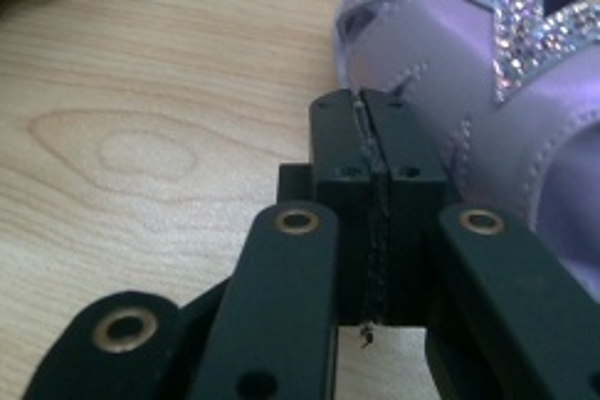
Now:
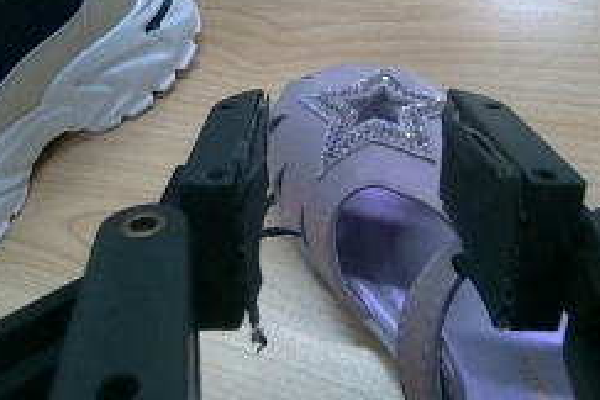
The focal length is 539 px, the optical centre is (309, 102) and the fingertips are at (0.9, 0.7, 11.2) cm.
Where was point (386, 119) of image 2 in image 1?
out of view
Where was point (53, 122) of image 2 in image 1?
out of view
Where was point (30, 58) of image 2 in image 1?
out of view
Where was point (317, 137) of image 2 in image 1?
[474, 34]
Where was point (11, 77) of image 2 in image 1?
out of view
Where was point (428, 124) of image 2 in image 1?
out of view
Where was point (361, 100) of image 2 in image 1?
out of view
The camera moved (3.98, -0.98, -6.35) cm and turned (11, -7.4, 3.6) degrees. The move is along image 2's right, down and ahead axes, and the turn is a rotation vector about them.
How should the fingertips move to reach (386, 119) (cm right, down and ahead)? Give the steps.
Same point in image 1: out of view, so can't triangulate
Depth ≈ 15.3 cm
Right of the camera = (x - centre x) · depth / focal length = (386 - 309) · 15.3 / 539 = 2.2 cm
Down from the camera = (y - centre y) · depth / focal length = (119 - 102) · 15.3 / 539 = 0.5 cm
From the fingertips = (right, down, depth) - fingertips = (2.2, 0.5, 15.3) - (0.9, 0.7, 11.2) = (1.3, -0.2, 4.1) cm
Between the fingers? no
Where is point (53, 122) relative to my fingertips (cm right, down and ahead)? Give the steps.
Same point in image 1: out of view, so can't triangulate
Depth ≈ 21.4 cm
Right of the camera = (x - centre x) · depth / focal length = (53 - 309) · 21.4 / 539 = -10.2 cm
Down from the camera = (y - centre y) · depth / focal length = (122 - 102) · 21.4 / 539 = 0.8 cm
From the fingertips = (right, down, depth) - fingertips = (-10.2, 0.8, 21.4) - (0.9, 0.7, 11.2) = (-11.1, 0.1, 10.2) cm
Between the fingers? no
